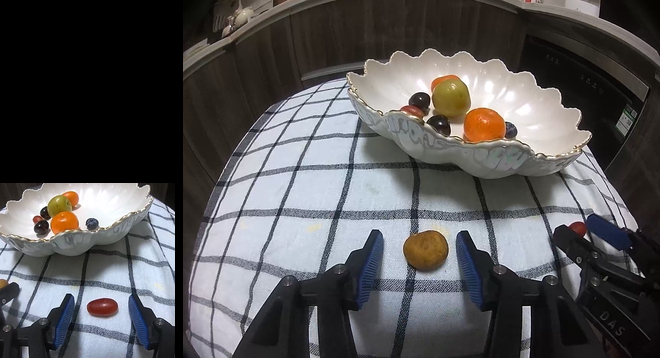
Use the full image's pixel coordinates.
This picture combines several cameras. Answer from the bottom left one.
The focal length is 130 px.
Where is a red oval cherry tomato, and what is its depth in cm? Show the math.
Position in the image: (102, 307)
Edge pixels: (86, 307), (118, 307)
Apparent size = 118 - 86 = 32 px
Physical size ≈ 3.1 cm
Depth = focal length · physical size / apparent size = 130 · 3.1 / 32 = 12.6 cm
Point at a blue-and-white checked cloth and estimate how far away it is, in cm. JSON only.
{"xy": [152, 276], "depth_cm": 14.8}
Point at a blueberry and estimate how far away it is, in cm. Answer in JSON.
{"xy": [92, 223], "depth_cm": 20.3}
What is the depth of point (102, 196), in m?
0.282
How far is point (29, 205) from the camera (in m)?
0.251
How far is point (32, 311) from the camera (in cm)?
12.7
